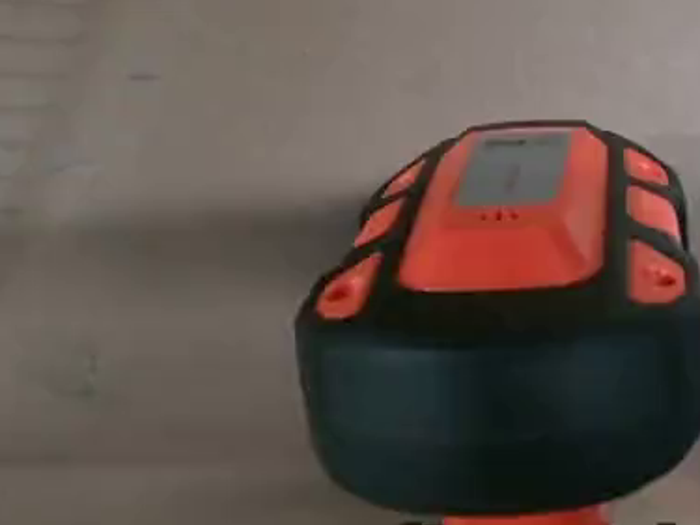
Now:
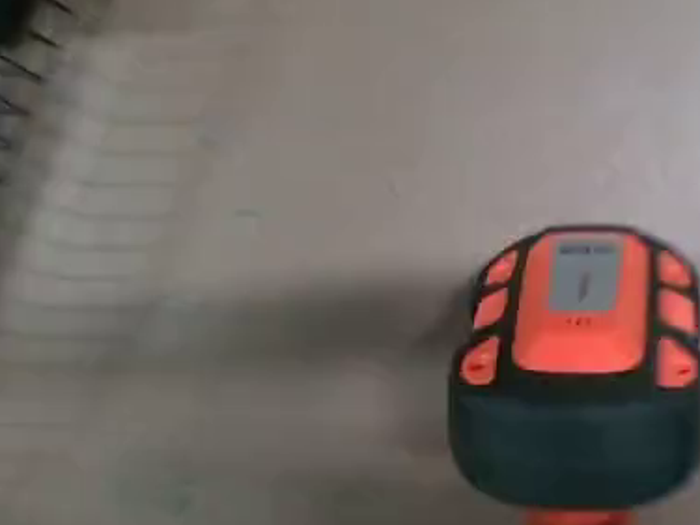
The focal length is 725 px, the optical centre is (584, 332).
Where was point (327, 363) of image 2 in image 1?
[238, 249]
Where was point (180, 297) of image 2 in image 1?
[79, 171]
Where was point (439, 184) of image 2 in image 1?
[357, 55]
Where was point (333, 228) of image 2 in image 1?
[242, 101]
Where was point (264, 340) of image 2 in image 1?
[171, 222]
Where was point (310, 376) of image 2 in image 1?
[221, 262]
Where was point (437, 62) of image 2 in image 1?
out of view
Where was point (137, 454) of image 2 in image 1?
[41, 338]
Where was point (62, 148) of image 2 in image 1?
out of view
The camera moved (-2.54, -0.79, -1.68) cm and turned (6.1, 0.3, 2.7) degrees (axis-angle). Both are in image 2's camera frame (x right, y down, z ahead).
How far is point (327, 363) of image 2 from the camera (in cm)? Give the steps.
Match in image 1: (238, 249)
Lens distortion: small
With the camera's turn undone = (238, 249) rotated by (-6.1, -0.3, -2.7) degrees = (233, 343)
Disparity in x = 233 - 327 = -94 px
Pixels from centre = 233 - 584 = -351 px
Depth = (focal length * move right - pixels from centre * move ahead) / disparity = (725 * (-2.54) - (-351) * (-1.68)) / (-94) = (-1841.5 - 589.68) / (-94) = -2431.18 / (-94) = 25.9 cm
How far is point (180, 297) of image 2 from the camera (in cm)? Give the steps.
Match in image 1: (79, 171)
Lens distortion: small
With the camera's turn undone = (79, 171) rotated by (-6.1, -0.3, -2.7) degrees = (76, 274)
Disparity in x = 76 - 180 = -104 px
Pixels from centre = 76 - 584 = -508 px
Depth = (focal length * move right - pixels from centre * move ahead) / disparity = (725 * (-2.54) - (-508) * (-1.68)) / (-104) = (-1841.5 - 853.44) / (-104) = -2694.94 / (-104) = 25.9 cm
